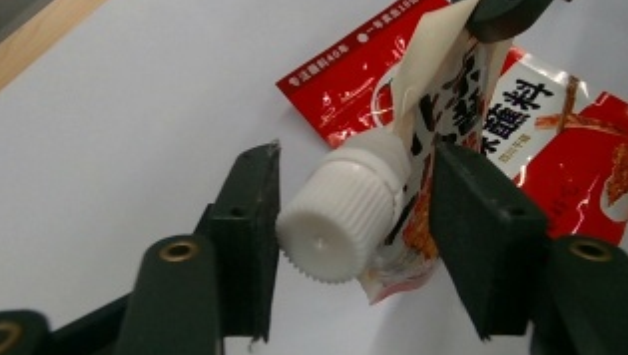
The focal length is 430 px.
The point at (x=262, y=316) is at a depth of 8.0cm.
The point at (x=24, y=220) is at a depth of 29.5cm.
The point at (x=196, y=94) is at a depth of 33.4cm.
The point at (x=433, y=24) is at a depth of 10.9cm.
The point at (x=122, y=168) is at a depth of 30.8cm.
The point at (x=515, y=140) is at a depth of 27.2cm.
